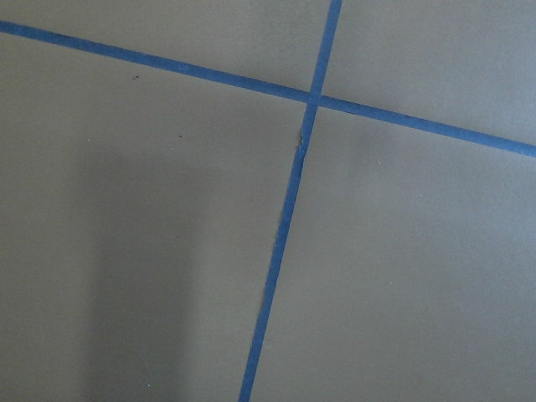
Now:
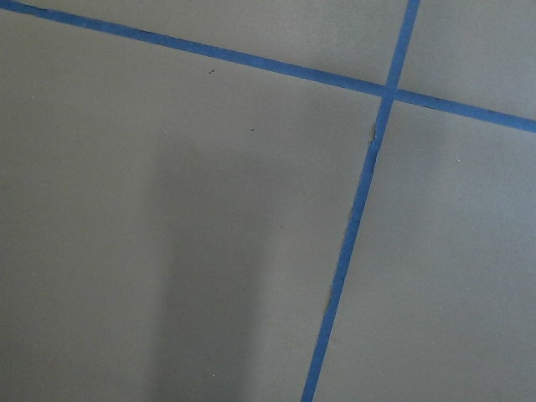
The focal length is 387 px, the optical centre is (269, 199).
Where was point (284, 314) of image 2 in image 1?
[219, 318]
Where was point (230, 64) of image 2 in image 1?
[155, 70]
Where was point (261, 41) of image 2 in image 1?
[186, 47]
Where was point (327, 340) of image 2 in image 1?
[261, 341]
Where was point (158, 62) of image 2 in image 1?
[79, 67]
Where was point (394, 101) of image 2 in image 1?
[319, 107]
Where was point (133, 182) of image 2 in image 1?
[57, 193]
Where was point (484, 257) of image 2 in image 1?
[405, 253]
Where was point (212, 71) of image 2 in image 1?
[136, 77]
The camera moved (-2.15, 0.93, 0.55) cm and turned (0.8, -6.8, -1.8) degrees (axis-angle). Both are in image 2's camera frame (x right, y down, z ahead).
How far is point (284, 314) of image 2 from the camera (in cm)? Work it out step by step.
Same point in image 1: (219, 318)
Lens distortion: small
Corrected for the turn = (219, 318) rotated by (-0.8, 6.8, 1.8) degrees = (261, 322)
Disparity in x = 261 − 284 = -23 px
Pixels from centre = 261 − 269 = -8 px
Depth = (focal length × move right − pixels from centre × move ahead) / disparity = (387 × (-2.15) − (-8) × 0.55) / (-23) = (-832.05 − (-4.4)) / (-23) = -827.65 / (-23) = 36.0 cm
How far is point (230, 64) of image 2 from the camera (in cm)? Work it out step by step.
Same point in image 1: (155, 70)
Lens distortion: small
Corrected for the turn = (155, 70) rotated by (-0.8, 6.8, 1.8) degrees = (208, 77)
Disparity in x = 208 − 230 = -22 px
Pixels from centre = 208 − 269 = -61 px
Depth = (focal length × move right − pixels from centre × move ahead) / disparity = (387 × (-2.15) − (-61) × 0.55) / (-22) = (-832.05 − (-33.55)) / (-22) = -798.5 / (-22) = 36.3 cm
